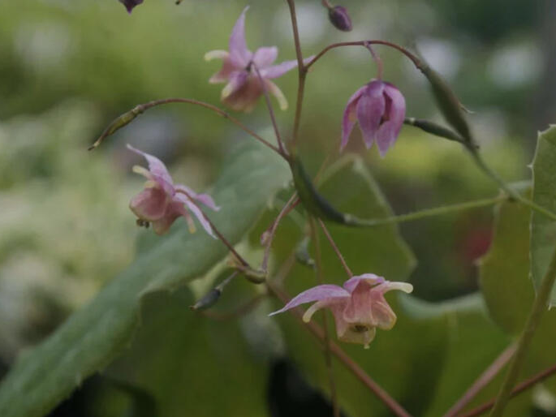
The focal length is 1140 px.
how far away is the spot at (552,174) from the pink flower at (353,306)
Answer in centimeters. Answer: 3.5 cm
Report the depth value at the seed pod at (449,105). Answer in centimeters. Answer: 12.8 cm
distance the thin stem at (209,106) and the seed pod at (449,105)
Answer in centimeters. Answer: 4.2 cm
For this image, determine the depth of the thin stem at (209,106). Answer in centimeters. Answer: 15.8 cm
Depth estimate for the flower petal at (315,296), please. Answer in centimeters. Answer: 14.5 cm
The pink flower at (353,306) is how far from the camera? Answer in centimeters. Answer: 14.7 cm
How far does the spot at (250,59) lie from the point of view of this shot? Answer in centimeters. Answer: 17.5 cm
